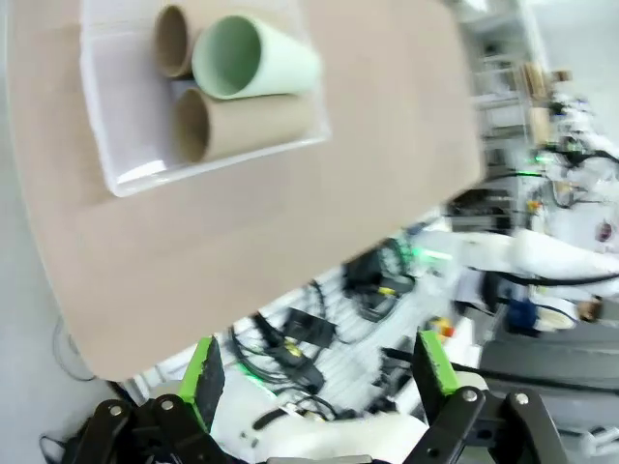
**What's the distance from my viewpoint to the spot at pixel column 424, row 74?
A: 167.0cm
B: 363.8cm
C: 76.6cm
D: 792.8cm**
C

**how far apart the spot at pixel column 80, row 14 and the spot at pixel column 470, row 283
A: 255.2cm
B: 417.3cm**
A

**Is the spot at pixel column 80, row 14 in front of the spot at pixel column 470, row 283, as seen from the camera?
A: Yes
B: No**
A

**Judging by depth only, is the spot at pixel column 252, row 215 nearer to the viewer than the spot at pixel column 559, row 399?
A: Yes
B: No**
A

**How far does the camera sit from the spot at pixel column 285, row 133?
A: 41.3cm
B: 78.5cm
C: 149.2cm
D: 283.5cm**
A

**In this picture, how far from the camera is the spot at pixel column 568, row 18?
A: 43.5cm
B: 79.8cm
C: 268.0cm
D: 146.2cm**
C

